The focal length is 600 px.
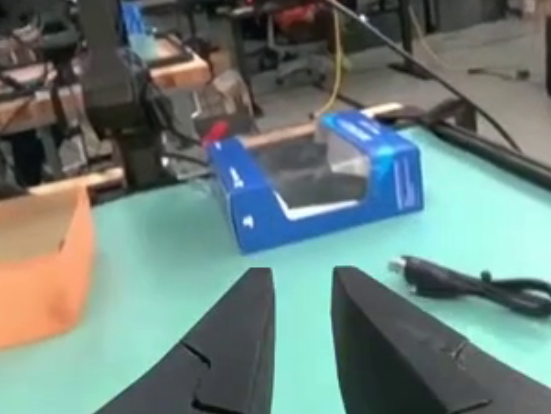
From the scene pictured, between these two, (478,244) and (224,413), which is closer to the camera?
(224,413)

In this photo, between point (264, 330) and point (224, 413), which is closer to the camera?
point (224, 413)

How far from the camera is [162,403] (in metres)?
0.061

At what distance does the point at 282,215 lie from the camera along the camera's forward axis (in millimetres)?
429

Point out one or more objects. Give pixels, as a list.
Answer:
- black cable [480,292]

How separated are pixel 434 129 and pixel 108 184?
12.55 inches

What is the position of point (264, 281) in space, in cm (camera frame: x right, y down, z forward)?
(-0.2, 1.2, 9.8)

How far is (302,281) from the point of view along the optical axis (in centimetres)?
39.0

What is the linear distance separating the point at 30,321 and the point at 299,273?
0.578ft

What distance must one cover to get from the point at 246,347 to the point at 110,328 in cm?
32.4

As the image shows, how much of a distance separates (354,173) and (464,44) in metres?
3.226

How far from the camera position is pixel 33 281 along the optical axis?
0.365m

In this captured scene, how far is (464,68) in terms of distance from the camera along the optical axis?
3.028 meters

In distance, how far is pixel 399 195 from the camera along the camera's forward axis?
439mm

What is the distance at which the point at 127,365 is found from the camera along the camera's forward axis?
34.5cm

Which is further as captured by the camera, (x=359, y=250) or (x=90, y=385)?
(x=359, y=250)

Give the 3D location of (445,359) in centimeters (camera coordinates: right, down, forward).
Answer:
(2.0, 1.8, 7.1)

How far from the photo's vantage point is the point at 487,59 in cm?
311.6
